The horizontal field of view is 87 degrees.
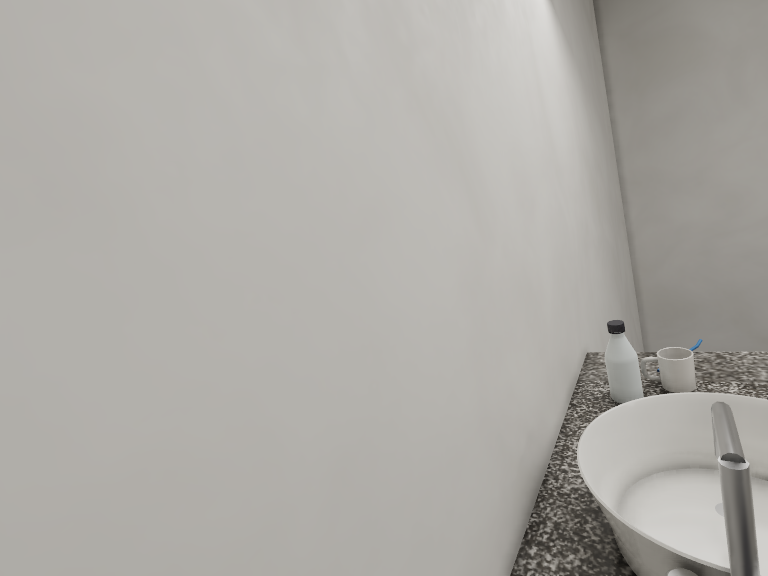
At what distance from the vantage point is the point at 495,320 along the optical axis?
65.5 centimetres

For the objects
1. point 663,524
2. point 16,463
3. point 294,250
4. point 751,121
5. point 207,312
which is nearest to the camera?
point 16,463

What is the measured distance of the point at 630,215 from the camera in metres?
2.520

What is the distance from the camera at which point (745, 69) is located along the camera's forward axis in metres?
2.053

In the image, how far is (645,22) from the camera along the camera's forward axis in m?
2.206

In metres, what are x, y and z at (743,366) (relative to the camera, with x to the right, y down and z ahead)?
(0.844, 0.184, 0.943)

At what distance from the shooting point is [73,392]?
7.91 inches

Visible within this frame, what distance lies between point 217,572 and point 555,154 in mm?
1195

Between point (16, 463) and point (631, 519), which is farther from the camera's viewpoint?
point (631, 519)

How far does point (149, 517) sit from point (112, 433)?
5.3cm

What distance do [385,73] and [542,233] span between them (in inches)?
24.19

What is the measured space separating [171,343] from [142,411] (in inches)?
1.58

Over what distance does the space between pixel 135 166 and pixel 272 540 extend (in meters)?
0.262

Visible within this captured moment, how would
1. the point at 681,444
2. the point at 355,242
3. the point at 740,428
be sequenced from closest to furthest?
the point at 355,242
the point at 740,428
the point at 681,444

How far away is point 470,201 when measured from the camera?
621 millimetres

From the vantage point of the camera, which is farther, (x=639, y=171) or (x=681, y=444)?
(x=639, y=171)

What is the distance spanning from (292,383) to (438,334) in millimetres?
235

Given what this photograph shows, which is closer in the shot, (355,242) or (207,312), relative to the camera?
(207,312)

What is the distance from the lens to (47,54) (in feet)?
0.676

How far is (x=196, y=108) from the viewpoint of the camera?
0.883 ft

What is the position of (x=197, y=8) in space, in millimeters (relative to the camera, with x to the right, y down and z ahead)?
(-129, -193, 277)

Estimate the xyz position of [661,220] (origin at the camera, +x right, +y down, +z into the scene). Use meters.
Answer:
(1.686, -0.410, 2.441)

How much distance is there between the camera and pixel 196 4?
277 millimetres
